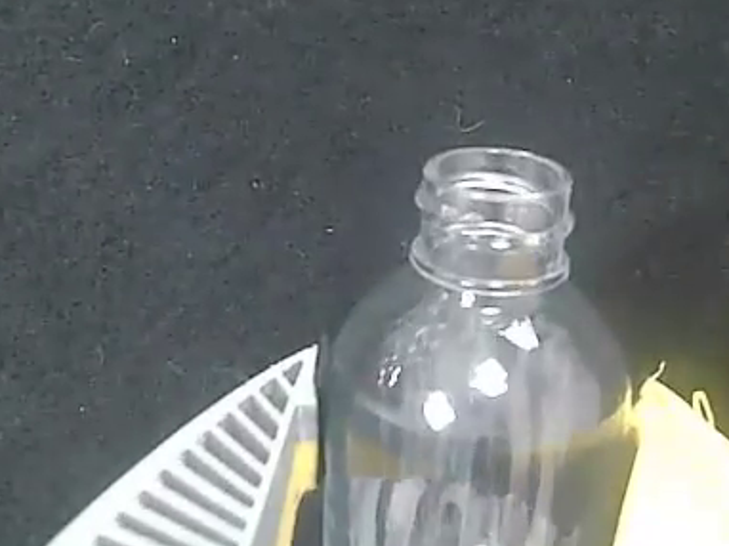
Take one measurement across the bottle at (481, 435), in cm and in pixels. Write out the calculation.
Actual size ≈ 4.2 cm
Edge pixels: (323, 435), (628, 435)
Apparent size = 628 - 323 = 305 px
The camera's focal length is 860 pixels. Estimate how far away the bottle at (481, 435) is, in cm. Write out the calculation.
Distance from the camera = focal length × actual size / apparent size = 860 × 4.2 / 305 = 11.8 cm
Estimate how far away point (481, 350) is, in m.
0.114
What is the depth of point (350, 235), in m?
0.183
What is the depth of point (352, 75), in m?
0.181
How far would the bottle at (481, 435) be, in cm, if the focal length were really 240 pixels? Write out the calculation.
Distance from the camera = focal length × actual size / apparent size = 240 × 4.2 / 305 = 3.3 cm
